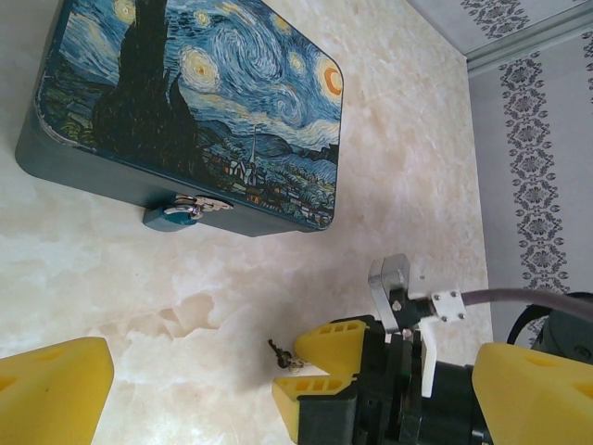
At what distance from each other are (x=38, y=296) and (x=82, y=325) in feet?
0.092

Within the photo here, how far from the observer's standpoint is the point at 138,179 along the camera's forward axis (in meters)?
0.171

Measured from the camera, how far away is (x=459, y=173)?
0.612m

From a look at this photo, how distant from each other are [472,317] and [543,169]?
320 millimetres

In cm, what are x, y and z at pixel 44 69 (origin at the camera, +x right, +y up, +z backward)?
(-9.4, 5.9, -13.7)

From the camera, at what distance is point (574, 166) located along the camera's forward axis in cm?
63.6

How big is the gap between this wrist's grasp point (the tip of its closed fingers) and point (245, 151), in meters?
0.132

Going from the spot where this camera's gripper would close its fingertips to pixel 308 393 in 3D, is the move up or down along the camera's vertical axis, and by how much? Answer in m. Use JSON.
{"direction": "down", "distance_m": 0.073}

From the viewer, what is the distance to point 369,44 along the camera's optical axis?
1.483ft

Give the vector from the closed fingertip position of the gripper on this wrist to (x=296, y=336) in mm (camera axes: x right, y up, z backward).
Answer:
(5, -61, -219)

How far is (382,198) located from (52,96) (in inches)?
14.09

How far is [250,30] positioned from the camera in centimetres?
21.1

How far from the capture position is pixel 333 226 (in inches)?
14.33

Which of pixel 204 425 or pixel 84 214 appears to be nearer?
pixel 84 214

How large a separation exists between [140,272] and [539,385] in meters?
0.211

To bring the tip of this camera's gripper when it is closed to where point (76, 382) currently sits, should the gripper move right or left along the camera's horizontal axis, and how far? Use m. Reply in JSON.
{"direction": "left", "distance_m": 0.048}

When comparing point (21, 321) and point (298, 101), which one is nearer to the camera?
point (21, 321)

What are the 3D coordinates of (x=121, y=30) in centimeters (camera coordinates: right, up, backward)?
(-7.4, 8.6, -15.8)

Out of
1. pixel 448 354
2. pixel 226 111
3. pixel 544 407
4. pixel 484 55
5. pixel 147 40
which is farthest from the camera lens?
pixel 484 55

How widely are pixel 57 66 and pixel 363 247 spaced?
31.9 cm

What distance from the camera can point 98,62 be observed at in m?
0.150

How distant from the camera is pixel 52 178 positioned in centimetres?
19.3

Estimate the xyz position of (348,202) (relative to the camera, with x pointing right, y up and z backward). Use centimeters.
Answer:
(6.2, 2.4, -38.6)

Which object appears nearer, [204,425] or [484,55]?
[204,425]

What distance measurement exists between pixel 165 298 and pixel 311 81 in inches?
6.82

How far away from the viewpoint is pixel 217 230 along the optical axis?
0.269 meters

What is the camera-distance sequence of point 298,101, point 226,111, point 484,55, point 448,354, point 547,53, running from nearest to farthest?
1. point 226,111
2. point 298,101
3. point 448,354
4. point 547,53
5. point 484,55
